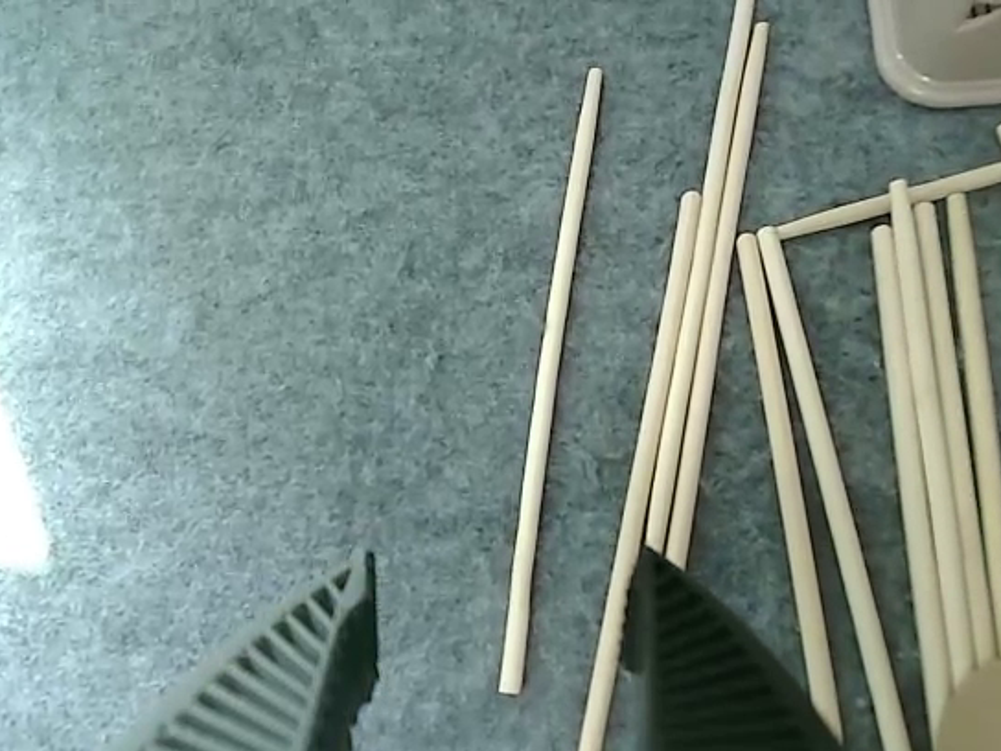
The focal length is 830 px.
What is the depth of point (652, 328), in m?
0.243
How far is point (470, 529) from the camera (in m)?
0.236
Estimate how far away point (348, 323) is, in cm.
25.9
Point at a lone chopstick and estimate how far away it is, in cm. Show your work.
Pixel: (547, 367)
Endpoints: (508, 695), (590, 69)
Span in pixels = √((590 − 508)² + (695 − 69)²) = 631 px
True span ≈ 19.4 cm
Depth = focal length × true span / span in pixels = 830 × 19.4 / 631 = 25.5 cm
